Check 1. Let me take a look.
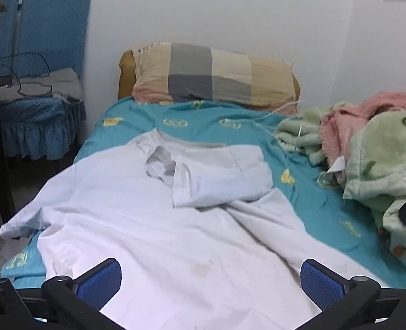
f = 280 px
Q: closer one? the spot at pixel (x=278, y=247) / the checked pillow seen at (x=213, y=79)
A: The spot at pixel (x=278, y=247).
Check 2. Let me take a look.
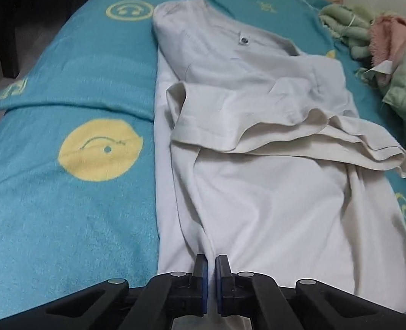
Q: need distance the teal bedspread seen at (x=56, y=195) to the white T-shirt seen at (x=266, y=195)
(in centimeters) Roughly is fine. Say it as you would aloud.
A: Sixteen centimetres.
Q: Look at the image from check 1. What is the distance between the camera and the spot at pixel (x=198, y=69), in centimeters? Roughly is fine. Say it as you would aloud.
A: One hundred twelve centimetres.
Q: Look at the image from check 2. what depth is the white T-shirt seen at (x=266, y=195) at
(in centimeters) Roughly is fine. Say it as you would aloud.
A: Twenty-one centimetres.
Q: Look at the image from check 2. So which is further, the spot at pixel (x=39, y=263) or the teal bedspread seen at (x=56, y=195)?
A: The teal bedspread seen at (x=56, y=195).
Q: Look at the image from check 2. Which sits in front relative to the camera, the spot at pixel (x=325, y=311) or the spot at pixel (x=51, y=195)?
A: The spot at pixel (x=325, y=311).
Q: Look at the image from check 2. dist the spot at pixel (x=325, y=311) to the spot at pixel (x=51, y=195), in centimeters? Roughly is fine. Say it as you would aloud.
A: Nineteen centimetres.
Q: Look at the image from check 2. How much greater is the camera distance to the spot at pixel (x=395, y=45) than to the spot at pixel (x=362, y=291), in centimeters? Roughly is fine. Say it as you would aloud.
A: Thirty-five centimetres.
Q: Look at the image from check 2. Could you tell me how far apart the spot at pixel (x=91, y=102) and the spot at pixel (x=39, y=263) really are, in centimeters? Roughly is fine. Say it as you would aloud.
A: Fifteen centimetres.
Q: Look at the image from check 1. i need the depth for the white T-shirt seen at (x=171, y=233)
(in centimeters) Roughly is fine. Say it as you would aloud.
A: Thirty-eight centimetres.
